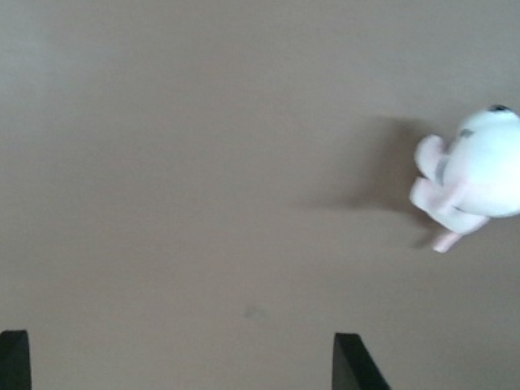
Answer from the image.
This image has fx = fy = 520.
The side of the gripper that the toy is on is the right.
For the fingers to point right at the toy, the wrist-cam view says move up.
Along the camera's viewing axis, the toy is 500 millimetres out.
